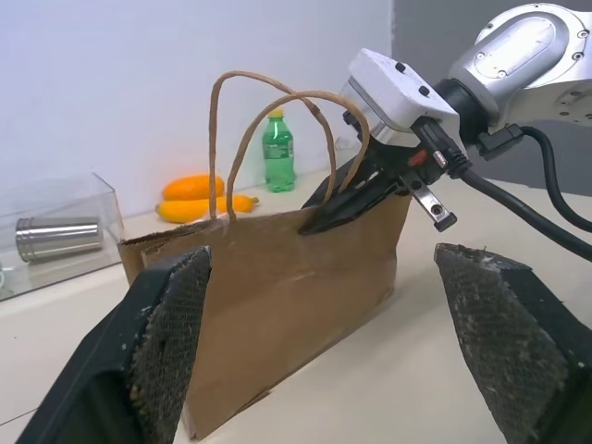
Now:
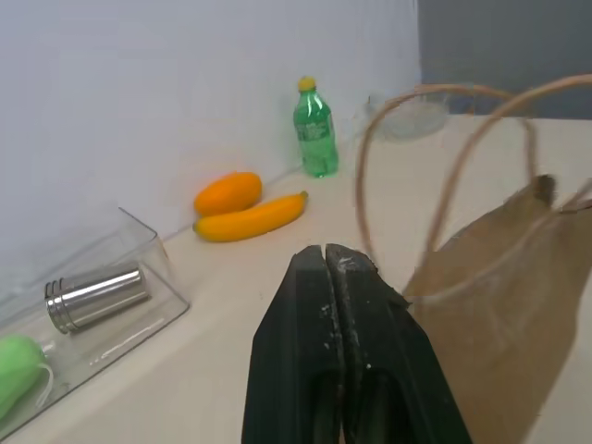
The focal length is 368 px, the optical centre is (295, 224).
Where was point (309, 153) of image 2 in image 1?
[271, 172]
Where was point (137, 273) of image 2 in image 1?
[95, 226]
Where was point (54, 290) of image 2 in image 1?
[24, 225]
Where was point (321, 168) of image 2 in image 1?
[279, 185]
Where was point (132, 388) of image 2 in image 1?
[61, 301]
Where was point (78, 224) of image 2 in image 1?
[60, 185]
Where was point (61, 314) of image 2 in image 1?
[25, 243]
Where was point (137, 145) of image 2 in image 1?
[123, 134]
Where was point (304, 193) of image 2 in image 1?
[255, 199]
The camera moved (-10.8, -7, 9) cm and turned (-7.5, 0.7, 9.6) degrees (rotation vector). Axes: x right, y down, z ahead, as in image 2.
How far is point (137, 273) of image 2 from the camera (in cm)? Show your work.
Same point in image 1: (95, 226)
Lens distortion: small
Without the rotation = (95, 226) rotated by (7.5, -0.7, -9.6) degrees = (88, 212)
Parallax in y = 212 - 273 = -61 px
Pixels from centre = 212 - 224 = -12 px
Depth = (focal length * move down - pixels from centre * move ahead) / parallax = (368 * (-7) - (-12) * 9) / (-61) = (-2576 - (-108)) / (-61) = -2468 / (-61) = 40.5 cm
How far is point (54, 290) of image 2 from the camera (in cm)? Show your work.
Same point in image 1: (24, 225)
Lens distortion: small
Without the rotation = (24, 225) rotated by (7.5, -0.7, -9.6) degrees = (17, 223)
Parallax in y = 223 - 290 = -67 px
Pixels from centre = 223 - 224 = -1 px
Depth = (focal length * move down - pixels from centre * move ahead) / parallax = (368 * (-7) - (-1) * 9) / (-67) = (-2576 - (-9)) / (-67) = -2567 / (-67) = 38.3 cm
